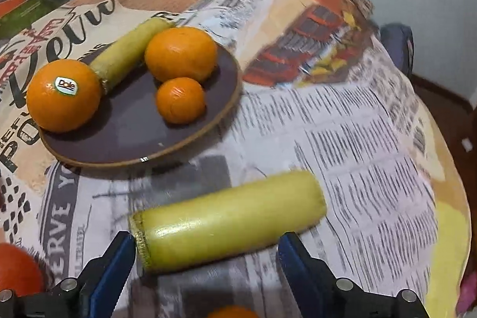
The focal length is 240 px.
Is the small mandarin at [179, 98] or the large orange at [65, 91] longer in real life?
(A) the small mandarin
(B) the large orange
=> (B)
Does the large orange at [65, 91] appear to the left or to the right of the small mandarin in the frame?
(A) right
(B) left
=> (B)
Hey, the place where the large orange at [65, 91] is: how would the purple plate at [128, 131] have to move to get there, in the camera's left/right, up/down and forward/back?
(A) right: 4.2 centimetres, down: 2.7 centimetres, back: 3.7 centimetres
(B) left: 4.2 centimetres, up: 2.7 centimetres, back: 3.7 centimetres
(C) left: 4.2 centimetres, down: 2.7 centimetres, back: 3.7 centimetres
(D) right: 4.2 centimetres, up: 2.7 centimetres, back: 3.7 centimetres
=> (B)
